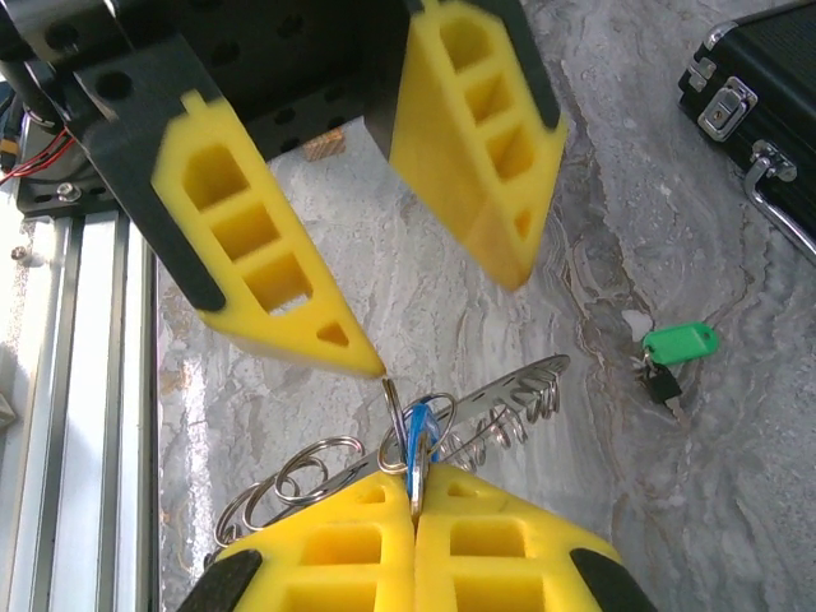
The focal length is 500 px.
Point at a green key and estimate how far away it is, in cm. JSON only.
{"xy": [692, 341], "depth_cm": 30.4}
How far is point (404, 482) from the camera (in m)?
0.085
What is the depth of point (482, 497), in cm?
7.8
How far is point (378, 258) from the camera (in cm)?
32.8
